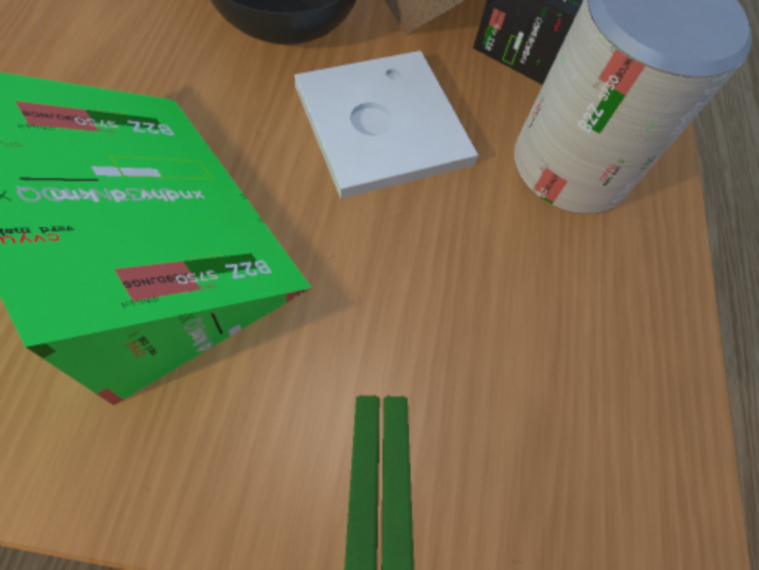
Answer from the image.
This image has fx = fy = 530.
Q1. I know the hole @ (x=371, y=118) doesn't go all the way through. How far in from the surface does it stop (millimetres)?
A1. 5

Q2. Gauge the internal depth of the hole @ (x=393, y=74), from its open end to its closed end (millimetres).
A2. 4

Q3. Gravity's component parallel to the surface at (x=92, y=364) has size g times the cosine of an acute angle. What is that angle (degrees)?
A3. 0

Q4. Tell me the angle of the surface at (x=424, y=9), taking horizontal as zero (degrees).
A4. 90

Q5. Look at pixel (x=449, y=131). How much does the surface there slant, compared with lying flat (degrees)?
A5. 0

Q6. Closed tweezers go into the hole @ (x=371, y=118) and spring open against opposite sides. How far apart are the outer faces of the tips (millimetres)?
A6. 26

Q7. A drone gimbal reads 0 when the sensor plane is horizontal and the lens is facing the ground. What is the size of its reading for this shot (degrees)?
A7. 27

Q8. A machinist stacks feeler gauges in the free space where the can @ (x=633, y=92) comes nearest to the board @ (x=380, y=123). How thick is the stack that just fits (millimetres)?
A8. 24

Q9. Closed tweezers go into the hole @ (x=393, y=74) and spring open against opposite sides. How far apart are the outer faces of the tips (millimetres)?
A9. 9

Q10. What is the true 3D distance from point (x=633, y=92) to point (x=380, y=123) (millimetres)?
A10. 145

